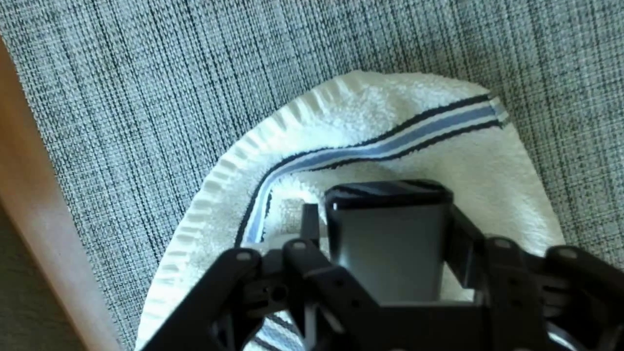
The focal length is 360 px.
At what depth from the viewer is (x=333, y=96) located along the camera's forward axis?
16.3 cm

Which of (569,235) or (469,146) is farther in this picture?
(569,235)

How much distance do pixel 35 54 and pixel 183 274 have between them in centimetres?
14.1

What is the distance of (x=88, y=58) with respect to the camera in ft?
0.626

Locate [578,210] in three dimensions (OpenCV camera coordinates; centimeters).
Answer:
(14.6, 1.8, 19.8)

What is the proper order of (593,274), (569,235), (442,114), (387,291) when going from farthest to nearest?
(569,235) → (442,114) → (387,291) → (593,274)

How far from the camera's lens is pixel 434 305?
96 mm

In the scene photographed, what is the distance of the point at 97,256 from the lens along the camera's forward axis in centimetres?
20.4

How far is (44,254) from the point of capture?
20.5 centimetres

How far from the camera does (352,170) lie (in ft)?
0.590

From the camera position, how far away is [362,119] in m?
0.165

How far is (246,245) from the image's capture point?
0.588ft

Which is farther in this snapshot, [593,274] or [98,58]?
[98,58]

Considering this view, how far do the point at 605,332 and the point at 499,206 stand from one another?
0.079 meters

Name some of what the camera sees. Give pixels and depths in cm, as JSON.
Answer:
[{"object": "black remote", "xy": [390, 253], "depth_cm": 14.6}]

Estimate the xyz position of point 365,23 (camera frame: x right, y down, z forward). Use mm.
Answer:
(27, -81, 187)

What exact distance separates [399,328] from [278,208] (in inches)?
4.11

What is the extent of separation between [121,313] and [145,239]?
47 millimetres
